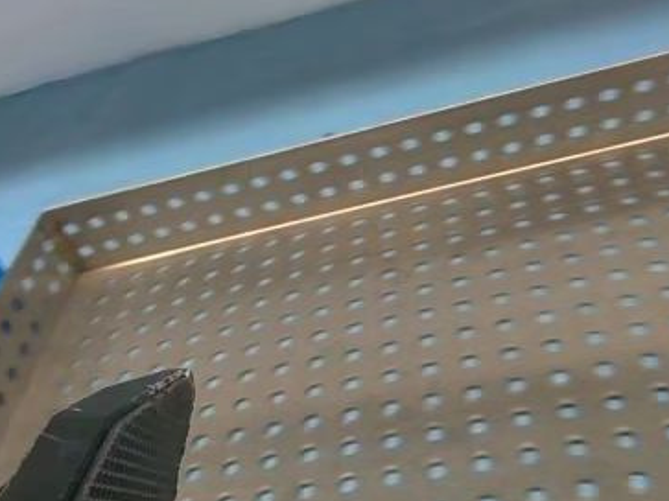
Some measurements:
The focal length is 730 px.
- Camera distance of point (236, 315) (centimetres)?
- 33.2 centimetres.
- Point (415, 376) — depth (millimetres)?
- 274 millimetres.
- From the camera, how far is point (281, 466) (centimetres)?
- 25.9 centimetres.
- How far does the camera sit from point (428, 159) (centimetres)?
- 34.4 centimetres.
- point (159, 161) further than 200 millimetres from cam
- Yep.
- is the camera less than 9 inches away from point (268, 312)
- Nope.
